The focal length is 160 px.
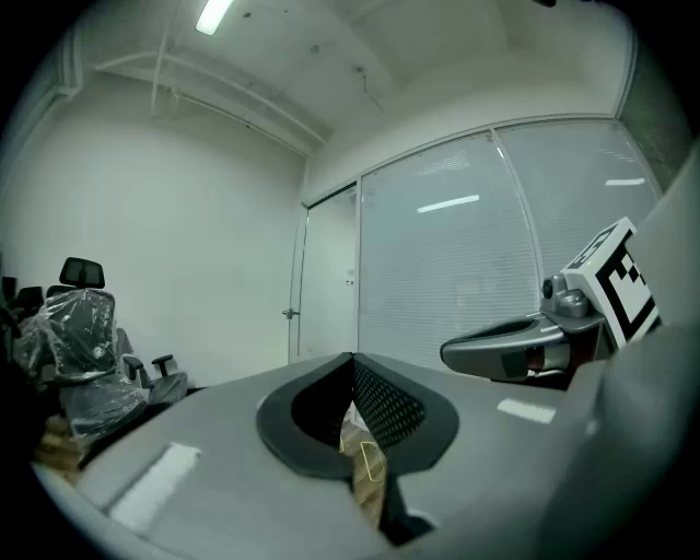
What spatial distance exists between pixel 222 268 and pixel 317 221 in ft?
3.75

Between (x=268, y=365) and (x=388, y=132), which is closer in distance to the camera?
(x=388, y=132)

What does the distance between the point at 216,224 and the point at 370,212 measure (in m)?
1.54

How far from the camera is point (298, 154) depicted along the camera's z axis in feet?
7.22

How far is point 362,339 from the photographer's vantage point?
1236 mm

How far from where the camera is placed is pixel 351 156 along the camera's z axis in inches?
62.50

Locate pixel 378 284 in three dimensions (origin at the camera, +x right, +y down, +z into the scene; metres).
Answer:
(0.209, 0.062, 1.211)

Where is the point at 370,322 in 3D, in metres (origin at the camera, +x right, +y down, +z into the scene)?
(0.146, 0.345, 1.216)

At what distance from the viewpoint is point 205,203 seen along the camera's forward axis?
4.141 ft

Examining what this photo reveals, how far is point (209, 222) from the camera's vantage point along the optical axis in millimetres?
1309

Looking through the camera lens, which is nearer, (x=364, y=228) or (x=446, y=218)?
(x=446, y=218)

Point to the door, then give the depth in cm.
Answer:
(327, 279), 160.3 cm

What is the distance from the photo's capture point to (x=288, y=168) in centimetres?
207.0

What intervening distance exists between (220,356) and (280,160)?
2563 mm

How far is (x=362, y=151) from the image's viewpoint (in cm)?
149.4

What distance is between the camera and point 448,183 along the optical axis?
94.4 cm

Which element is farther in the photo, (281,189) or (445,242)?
(281,189)

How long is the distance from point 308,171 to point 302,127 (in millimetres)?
616
